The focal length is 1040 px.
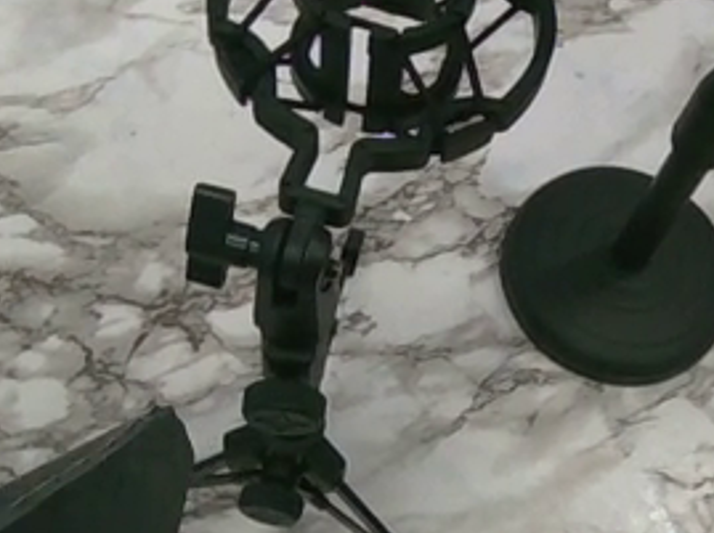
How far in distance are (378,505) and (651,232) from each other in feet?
0.532

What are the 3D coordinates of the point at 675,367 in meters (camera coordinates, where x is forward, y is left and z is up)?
(0.450, -0.143, -0.045)

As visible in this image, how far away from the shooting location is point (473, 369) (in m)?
0.450

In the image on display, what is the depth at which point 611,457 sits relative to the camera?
1.428ft

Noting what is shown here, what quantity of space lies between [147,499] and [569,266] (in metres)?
0.346

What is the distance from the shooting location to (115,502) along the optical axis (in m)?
0.129

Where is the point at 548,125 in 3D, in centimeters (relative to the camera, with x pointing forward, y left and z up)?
(51.6, -9.6, 7.0)

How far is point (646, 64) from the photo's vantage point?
1.774 feet

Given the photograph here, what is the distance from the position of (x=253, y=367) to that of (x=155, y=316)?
0.046 metres

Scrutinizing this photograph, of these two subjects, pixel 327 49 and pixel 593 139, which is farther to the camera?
pixel 593 139

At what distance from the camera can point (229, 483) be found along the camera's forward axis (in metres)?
0.412

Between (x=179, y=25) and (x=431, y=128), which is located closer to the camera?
(x=431, y=128)

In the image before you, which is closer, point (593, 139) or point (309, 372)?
point (309, 372)

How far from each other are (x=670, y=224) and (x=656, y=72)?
14.2cm

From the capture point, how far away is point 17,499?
0.375 feet

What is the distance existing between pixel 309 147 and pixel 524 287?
0.688 ft

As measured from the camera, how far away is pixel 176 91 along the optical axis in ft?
1.659

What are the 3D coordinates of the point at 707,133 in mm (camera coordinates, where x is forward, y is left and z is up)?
(365, -127, 49)

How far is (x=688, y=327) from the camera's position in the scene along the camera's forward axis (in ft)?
1.492

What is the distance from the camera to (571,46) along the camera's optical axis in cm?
54.2

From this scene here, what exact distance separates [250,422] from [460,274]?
0.208 meters
